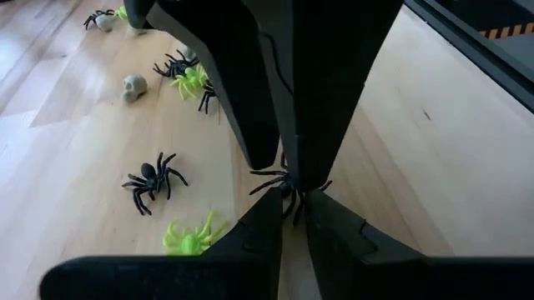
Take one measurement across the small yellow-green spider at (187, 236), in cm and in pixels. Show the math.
Physical size ≈ 2.4 cm
Opposite edges: (162, 243), (224, 228)
Apparent size = √((224 - 162)² + (243 - 228)²) = 64 px
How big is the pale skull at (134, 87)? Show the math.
Physical size ≈ 1.7 cm
Opposite edges: (133, 100), (136, 74)
Apparent size = √((136 - 133)² + (100 - 74)²) = 26 px
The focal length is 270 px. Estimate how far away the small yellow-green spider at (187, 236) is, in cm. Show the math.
Depth = focal length · physical size / apparent size = 270 · 2.4 / 64 = 10.1 cm
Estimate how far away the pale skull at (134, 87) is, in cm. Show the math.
Depth = focal length · physical size / apparent size = 270 · 1.7 / 26 = 17.7 cm
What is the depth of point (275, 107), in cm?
8.1
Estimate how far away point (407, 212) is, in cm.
10.2
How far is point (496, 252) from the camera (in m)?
0.089
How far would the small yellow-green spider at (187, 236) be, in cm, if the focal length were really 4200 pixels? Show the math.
Depth = focal length · physical size / apparent size = 4200 · 2.4 / 64 = 157.5 cm
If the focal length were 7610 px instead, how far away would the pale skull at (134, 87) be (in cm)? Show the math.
Depth = focal length · physical size / apparent size = 7610 · 1.7 / 26 = 497.6 cm
